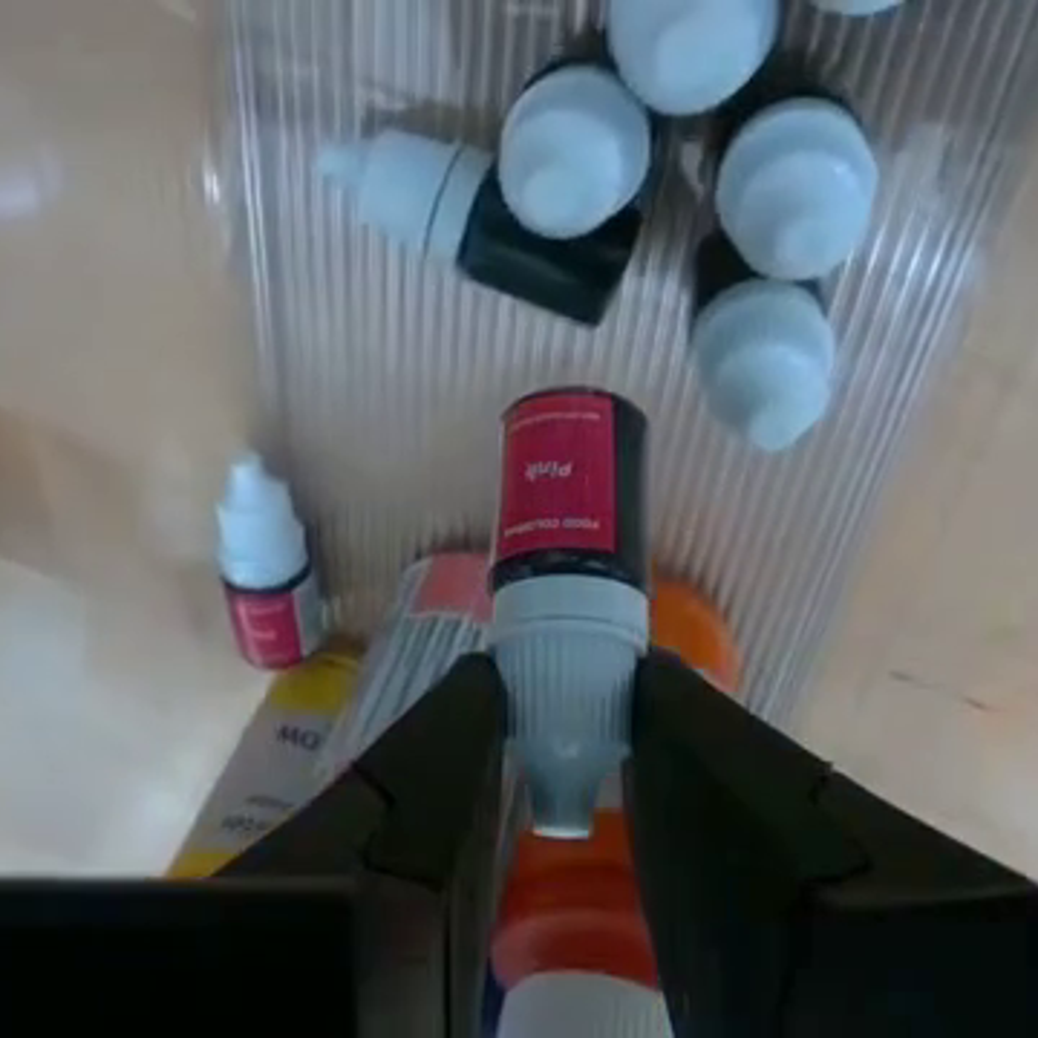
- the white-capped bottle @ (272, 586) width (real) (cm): 2
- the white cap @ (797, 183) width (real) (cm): 2
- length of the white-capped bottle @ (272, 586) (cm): 5
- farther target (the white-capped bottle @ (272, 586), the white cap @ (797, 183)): white-capped bottle
